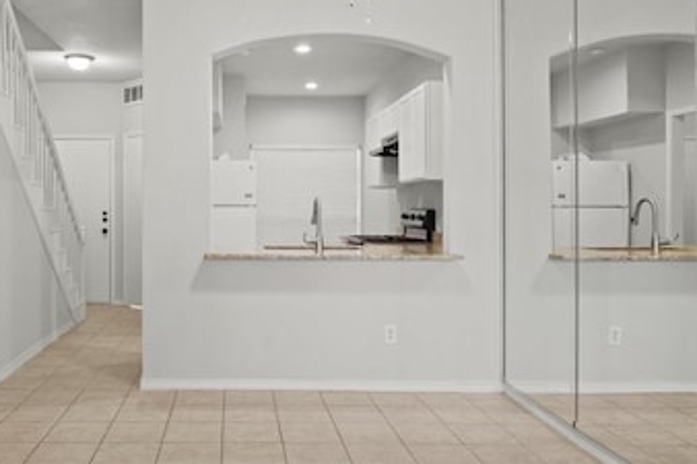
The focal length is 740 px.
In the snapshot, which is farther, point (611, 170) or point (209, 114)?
point (209, 114)

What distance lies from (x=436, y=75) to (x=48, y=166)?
11.8 feet

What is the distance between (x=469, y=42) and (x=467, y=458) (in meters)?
2.77

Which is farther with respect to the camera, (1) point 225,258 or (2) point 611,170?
(1) point 225,258

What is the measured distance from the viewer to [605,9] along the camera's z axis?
3.85 metres

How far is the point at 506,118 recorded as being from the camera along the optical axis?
512cm

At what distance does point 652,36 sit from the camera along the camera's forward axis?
340cm

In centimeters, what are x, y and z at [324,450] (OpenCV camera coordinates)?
(-13, 111, 382)

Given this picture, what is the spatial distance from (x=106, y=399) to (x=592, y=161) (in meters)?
3.21

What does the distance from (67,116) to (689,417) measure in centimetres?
765

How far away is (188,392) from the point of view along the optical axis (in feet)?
15.8

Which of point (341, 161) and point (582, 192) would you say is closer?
point (582, 192)

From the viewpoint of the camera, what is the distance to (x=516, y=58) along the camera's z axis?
4990 mm

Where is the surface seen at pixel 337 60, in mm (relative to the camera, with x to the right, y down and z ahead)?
(-138, -1813, 7843)

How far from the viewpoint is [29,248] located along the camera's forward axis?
18.1 feet

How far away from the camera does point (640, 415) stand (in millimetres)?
3567

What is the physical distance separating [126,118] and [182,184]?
14.5 feet

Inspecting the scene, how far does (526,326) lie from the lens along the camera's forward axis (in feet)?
16.0

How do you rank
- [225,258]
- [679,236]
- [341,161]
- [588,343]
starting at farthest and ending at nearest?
[341,161] > [225,258] > [588,343] > [679,236]

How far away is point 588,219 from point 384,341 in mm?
1627

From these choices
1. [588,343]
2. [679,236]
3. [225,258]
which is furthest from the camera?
[225,258]

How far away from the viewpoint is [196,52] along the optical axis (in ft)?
15.9

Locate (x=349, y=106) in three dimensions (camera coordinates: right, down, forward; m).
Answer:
(-0.01, -1.67, 9.89)
